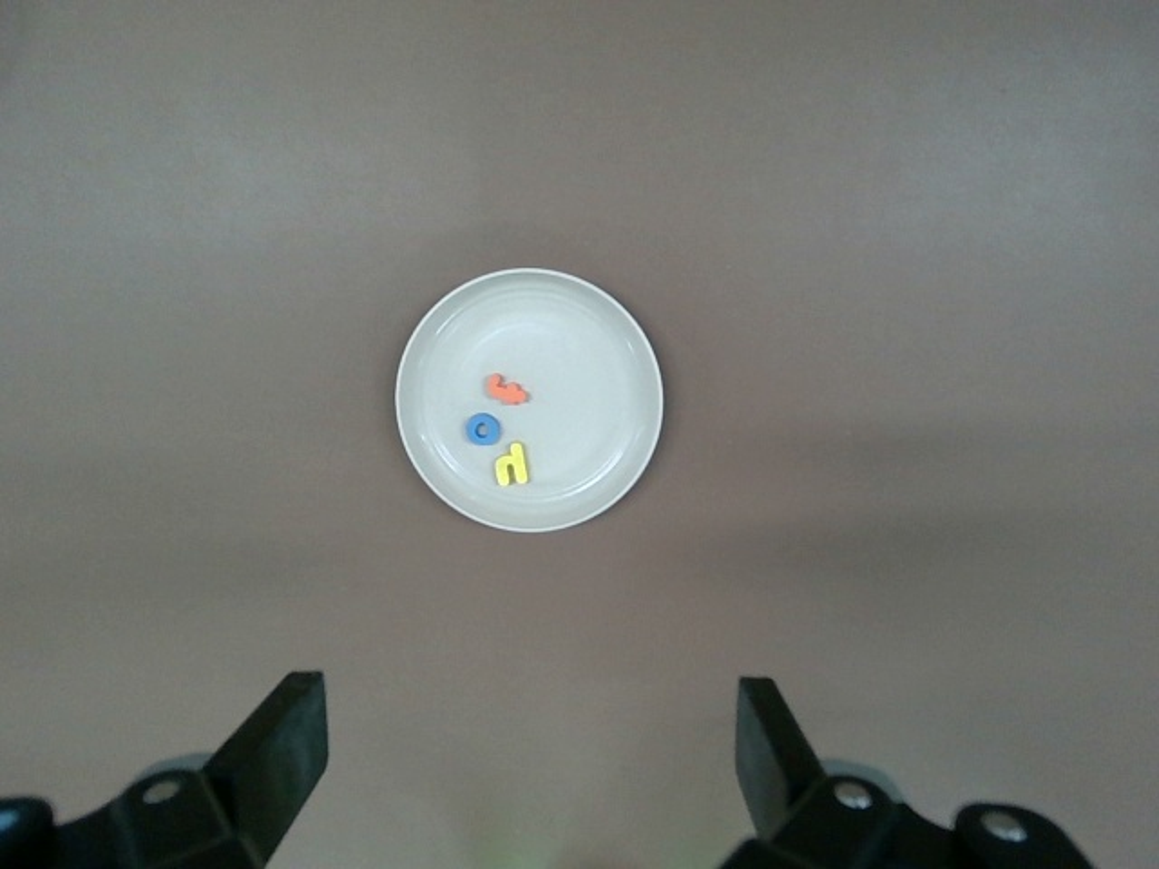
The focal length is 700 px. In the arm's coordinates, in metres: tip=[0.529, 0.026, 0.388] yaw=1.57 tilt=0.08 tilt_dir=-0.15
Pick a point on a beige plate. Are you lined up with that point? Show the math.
Beige plate: pixel (584, 346)
Where the gripper would land: (570, 418)
Gap right in the picture ≈ 0.010 m
Gap up in the picture ≈ 0.056 m
Picture right, in the arm's axes = (cos(yaw), sin(yaw)) = (cos(1.57), sin(1.57)) = (0.001, 1.000)
Picture up, in the arm's axes = (-sin(yaw), cos(yaw)) = (-1.000, 0.001)
Move = gap right · picture right + gap up · picture up = 0.010 · (0.001, 1.000) + 0.056 · (-1.000, 0.001) = (-0.056, 0.010) m
Target = tip + move = (0.529, 0.026) + (-0.056, 0.010) = (0.473, 0.036) m
Length of the move = √((-0.056)² + 0.010²) = 0.057 m
Lined up (within 0.02 m)? 0.057 ≥ 0.02, so no
